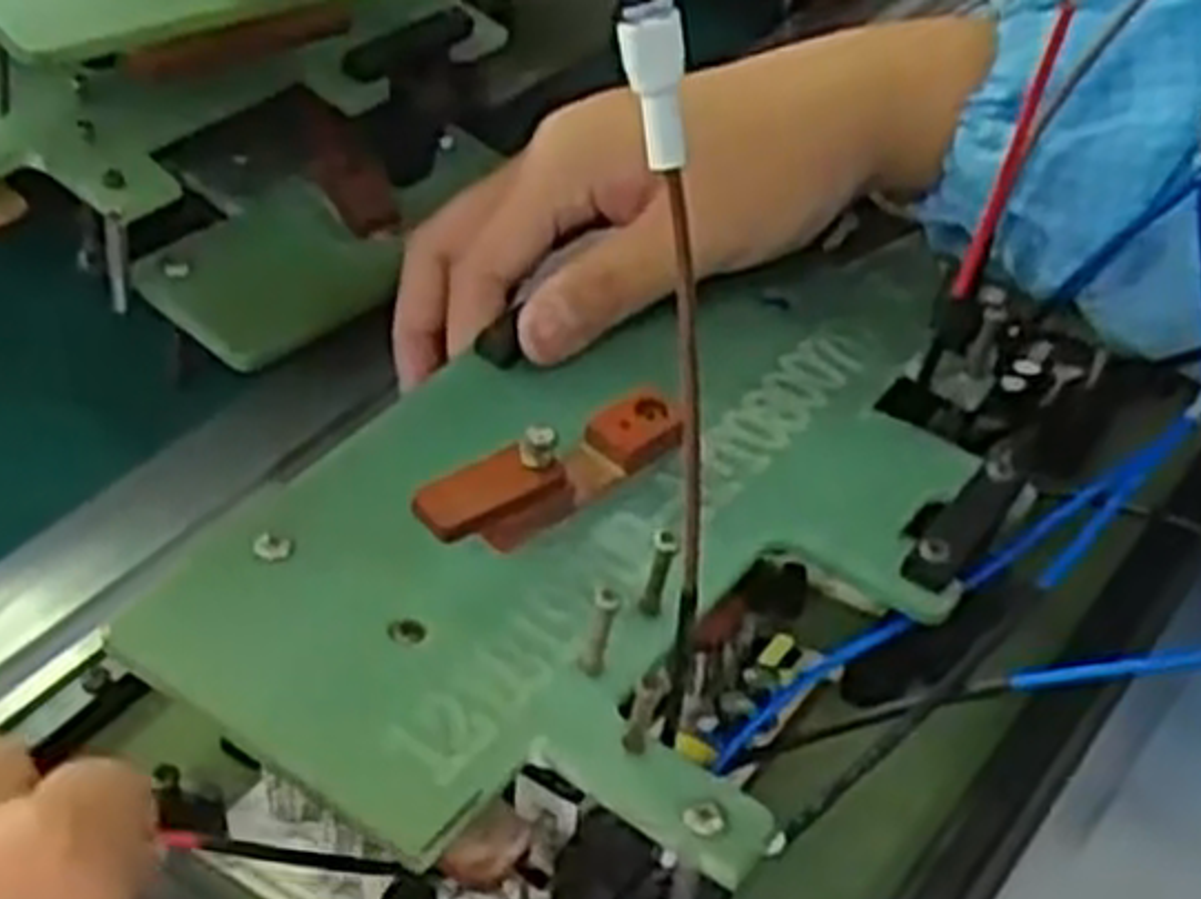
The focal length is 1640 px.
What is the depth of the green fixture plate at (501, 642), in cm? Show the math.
Endpoints: (169, 692), (976, 460)
Actual span ≈ 19.4 cm
Span in pixels = √((976 - 169)² + (692 - 460)²) = 840 px
Depth = focal length · actual span / span in pixels = 1640 · 19.4 / 840 = 37.9 cm
